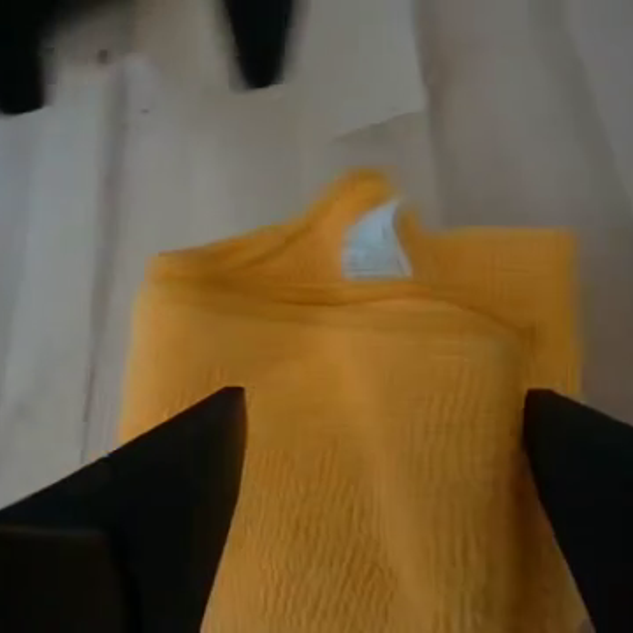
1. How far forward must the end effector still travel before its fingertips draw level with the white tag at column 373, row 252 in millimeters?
40 mm
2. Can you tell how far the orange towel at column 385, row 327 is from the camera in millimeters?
130 mm
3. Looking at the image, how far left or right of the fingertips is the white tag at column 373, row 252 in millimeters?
3 mm left
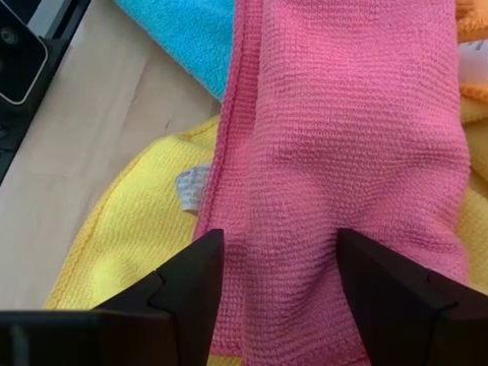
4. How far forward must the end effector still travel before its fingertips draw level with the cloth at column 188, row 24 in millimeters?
80 mm
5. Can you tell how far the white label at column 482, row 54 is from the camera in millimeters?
120 mm
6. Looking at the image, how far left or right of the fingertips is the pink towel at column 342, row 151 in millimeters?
16 mm right
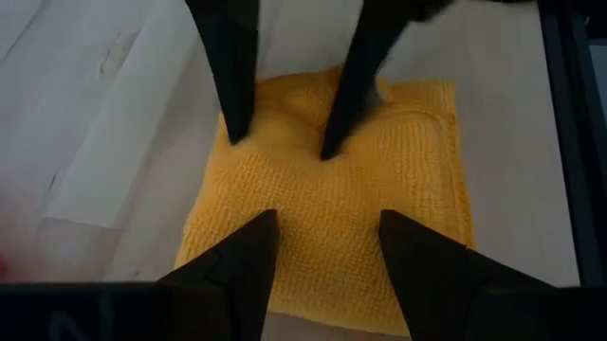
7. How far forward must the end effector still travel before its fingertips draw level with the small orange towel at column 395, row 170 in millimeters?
14 mm
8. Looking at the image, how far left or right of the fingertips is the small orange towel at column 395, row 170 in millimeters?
24 mm right
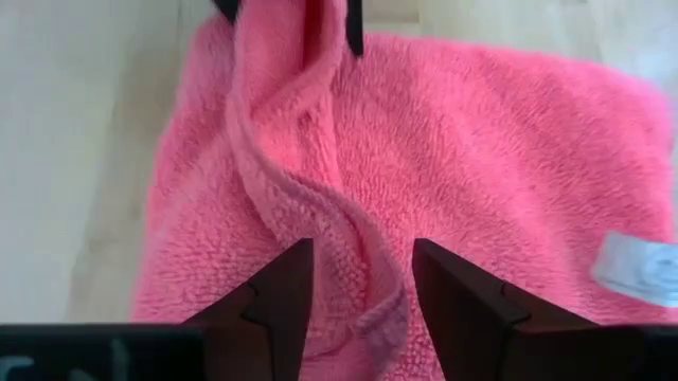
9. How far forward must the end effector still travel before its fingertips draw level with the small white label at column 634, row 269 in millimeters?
10 mm
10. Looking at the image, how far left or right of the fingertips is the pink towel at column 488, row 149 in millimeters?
53 mm right
